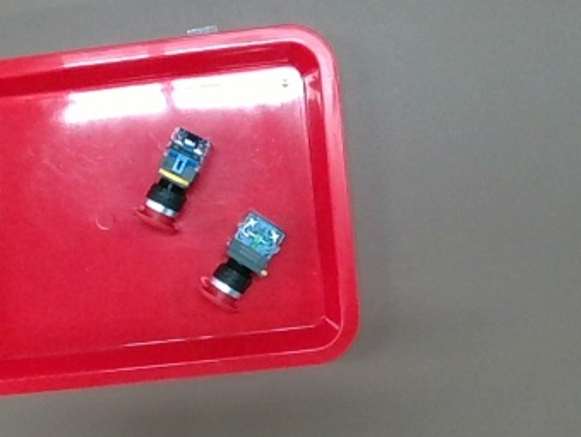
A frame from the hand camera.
the surface at (331, 232) camera range	53.1cm
the surface at (444, 292) depth from viewpoint	56.2cm
range the surface at (365, 221) to the surface at (43, 55)	28.6cm
camera depth of the surface at (43, 55)	50.1cm
measured distance the surface at (331, 232) to the surface at (419, 359)	13.4cm
the surface at (444, 292) to the surface at (362, 0) dist	24.3cm
the surface at (112, 199) range from camera	53.4cm
